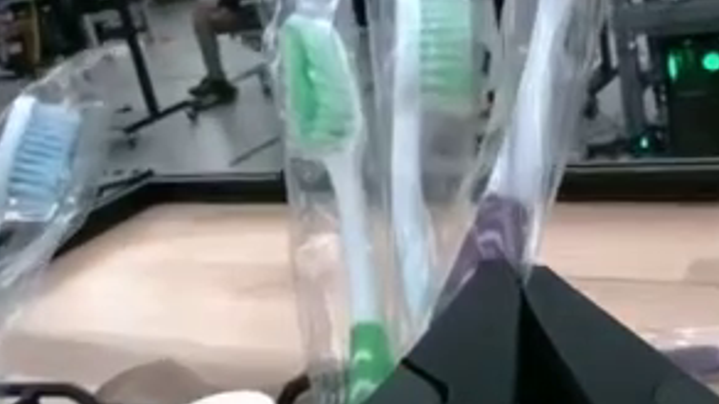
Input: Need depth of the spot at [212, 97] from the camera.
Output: 5442 mm
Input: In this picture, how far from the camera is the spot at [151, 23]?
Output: 5143 mm
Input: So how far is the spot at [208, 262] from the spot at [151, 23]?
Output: 4920 mm
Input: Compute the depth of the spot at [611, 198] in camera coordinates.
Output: 466 mm
